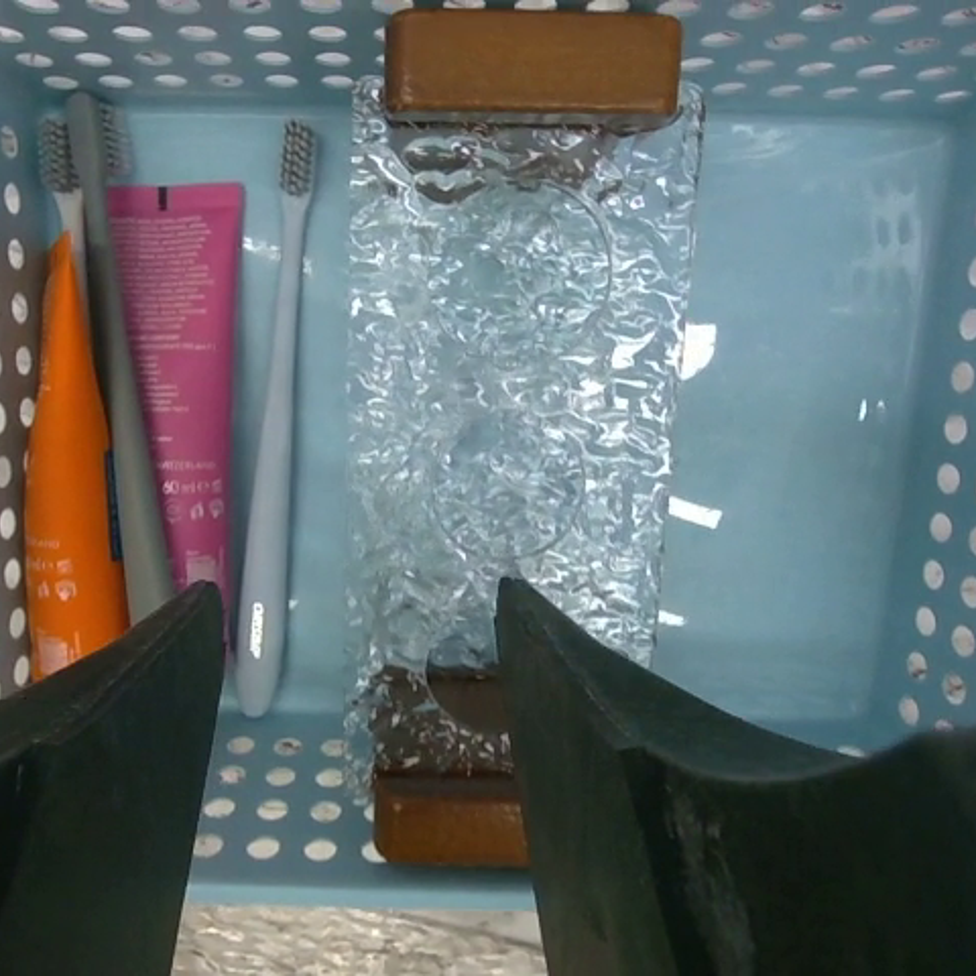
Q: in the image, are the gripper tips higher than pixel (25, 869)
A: yes
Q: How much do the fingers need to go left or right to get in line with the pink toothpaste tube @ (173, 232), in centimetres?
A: left: 5.7
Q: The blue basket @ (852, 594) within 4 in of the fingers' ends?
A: no
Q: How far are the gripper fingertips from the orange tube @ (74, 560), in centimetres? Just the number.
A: 10.5
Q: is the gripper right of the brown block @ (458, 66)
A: no
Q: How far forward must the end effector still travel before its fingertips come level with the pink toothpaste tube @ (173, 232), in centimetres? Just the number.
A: 12.7
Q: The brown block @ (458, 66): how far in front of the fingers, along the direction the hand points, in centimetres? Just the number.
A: 8.4
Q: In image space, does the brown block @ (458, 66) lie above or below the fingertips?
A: above
